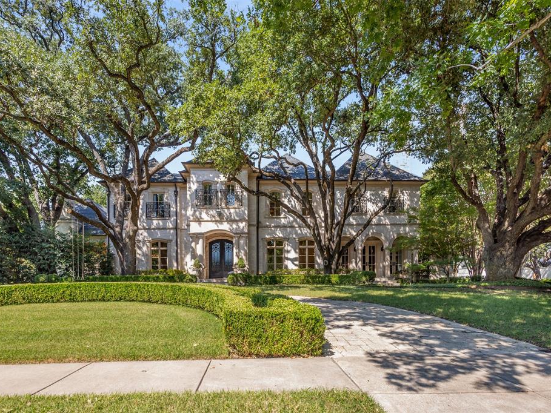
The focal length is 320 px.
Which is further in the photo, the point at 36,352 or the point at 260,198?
the point at 260,198

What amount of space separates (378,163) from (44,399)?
1819 cm

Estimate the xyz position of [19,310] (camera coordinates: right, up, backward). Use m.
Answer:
(-7.80, -3.16, -9.34)

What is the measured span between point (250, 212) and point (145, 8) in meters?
12.7

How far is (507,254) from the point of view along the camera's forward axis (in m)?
13.9

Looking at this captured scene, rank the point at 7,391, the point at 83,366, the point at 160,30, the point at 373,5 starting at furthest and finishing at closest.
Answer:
1. the point at 160,30
2. the point at 373,5
3. the point at 83,366
4. the point at 7,391

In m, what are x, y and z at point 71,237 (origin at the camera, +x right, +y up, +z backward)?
(-11.37, -1.73, -17.18)

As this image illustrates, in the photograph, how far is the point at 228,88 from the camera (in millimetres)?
12973

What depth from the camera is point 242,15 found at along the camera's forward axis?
1081 centimetres

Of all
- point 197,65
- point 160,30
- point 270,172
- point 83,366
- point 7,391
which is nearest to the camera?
point 7,391

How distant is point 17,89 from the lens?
1153cm

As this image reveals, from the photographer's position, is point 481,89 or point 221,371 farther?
point 481,89

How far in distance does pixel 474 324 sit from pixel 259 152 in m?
10.2

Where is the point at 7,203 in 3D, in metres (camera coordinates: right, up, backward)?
(-13.73, 0.14, -15.70)

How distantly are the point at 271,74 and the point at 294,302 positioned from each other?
32.7 feet

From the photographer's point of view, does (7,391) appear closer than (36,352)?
Yes

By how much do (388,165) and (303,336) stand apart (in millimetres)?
18644

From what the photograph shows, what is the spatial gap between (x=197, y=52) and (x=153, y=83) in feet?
8.33

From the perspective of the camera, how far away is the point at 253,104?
12.7 metres

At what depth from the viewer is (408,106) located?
7.50 metres

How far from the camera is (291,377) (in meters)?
4.26

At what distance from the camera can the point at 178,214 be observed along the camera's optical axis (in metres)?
20.9

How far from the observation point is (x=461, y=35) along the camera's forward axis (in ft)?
29.7
